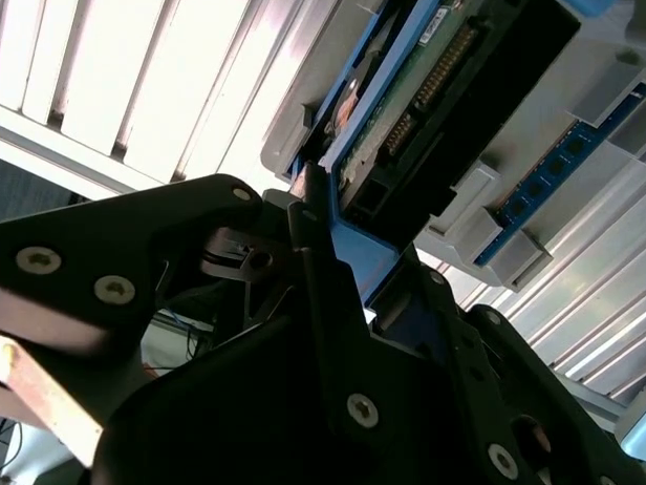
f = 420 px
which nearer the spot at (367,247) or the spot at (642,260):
spot at (367,247)
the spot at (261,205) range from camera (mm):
112
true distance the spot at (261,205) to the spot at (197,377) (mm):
57
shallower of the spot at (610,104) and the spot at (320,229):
spot at (320,229)
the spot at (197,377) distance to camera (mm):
64
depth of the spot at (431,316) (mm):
100
